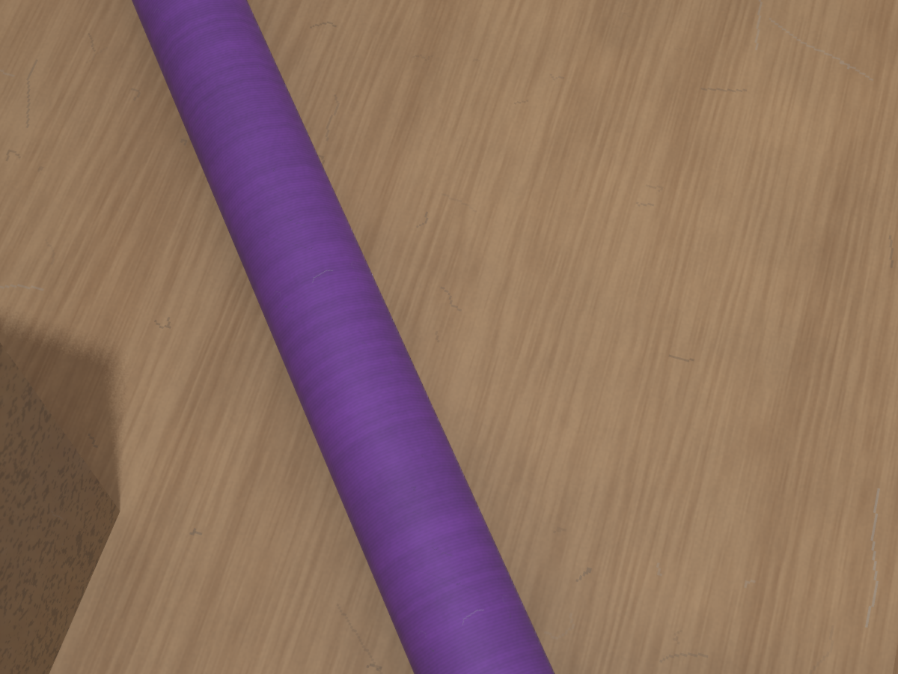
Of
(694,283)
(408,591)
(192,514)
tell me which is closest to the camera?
(408,591)

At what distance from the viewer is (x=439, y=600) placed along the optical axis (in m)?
0.27

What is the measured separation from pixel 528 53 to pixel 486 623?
0.483 ft

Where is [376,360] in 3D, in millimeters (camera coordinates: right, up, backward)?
(-15, -5, -293)

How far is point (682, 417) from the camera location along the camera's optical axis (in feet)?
1.03

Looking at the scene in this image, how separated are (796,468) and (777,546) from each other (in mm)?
18

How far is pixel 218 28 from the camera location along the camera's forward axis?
1.061 ft

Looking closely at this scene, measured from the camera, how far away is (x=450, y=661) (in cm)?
27.0

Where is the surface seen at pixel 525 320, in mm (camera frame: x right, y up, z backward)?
(17, 4, -324)

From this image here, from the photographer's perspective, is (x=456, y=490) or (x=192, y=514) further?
(x=192, y=514)

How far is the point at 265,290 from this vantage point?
304mm

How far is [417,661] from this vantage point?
275 mm

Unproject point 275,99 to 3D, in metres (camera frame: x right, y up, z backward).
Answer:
(-0.038, 0.052, -0.319)

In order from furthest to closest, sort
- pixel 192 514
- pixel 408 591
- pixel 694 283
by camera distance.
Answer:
pixel 694 283, pixel 192 514, pixel 408 591

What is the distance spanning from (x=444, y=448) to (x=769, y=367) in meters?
0.08

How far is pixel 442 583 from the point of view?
0.27 meters

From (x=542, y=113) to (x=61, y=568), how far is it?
0.15 meters

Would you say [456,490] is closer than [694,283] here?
Yes

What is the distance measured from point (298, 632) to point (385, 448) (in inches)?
1.73

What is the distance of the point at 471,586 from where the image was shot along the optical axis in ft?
0.90

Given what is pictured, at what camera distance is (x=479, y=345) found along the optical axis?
1.053 ft

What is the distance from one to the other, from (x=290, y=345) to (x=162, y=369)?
0.04 meters
